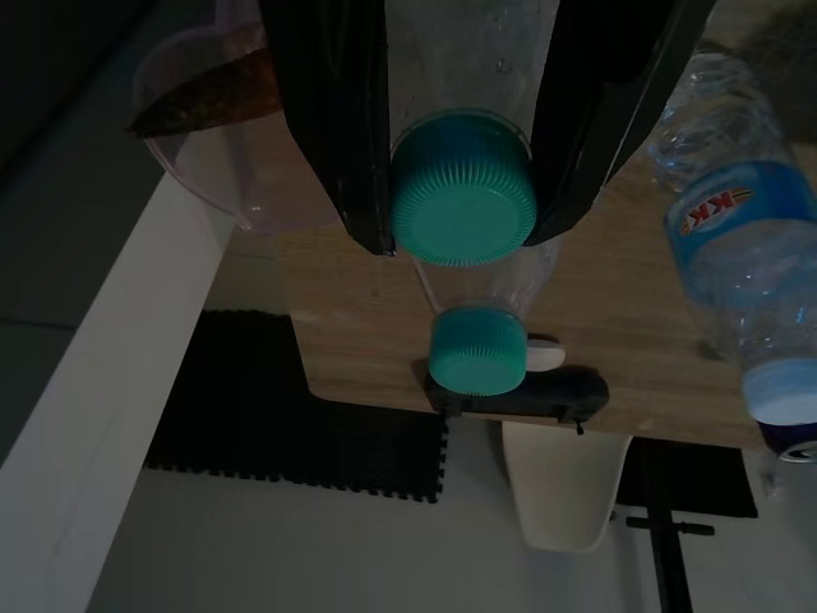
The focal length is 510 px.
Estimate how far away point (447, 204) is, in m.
0.089
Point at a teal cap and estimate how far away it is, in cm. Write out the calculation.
Pixel: (478, 354)
Endpoints: (430, 351), (525, 351)
Apparent size = 525 - 430 = 95 px
Real size ≈ 2.7 cm
Distance = focal length * real size / apparent size = 510 * 2.7 / 95 = 14.5 cm
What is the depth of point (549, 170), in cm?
8.6
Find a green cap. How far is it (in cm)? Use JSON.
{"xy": [464, 198], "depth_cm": 8.7}
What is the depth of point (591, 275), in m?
0.442
